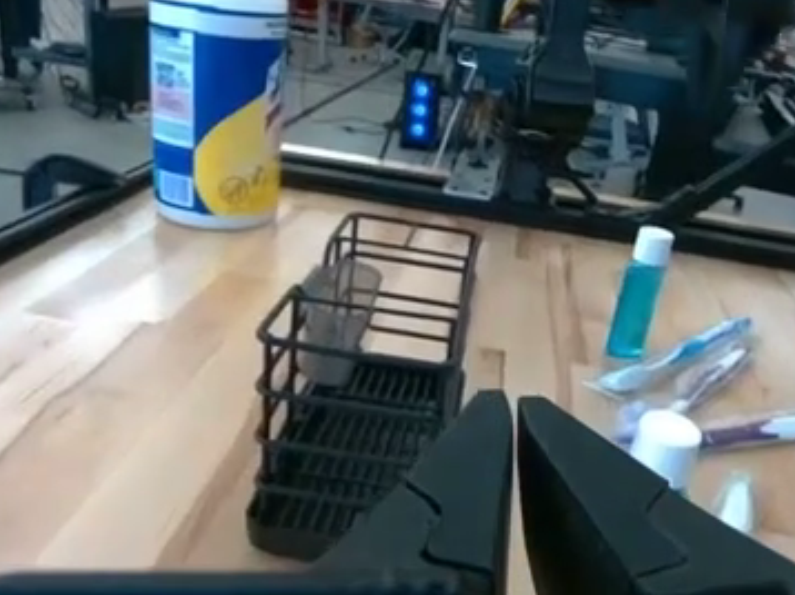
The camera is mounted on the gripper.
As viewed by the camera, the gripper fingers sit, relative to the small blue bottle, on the left.
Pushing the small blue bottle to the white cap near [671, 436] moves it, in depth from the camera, closer
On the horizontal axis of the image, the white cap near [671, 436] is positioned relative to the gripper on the right.
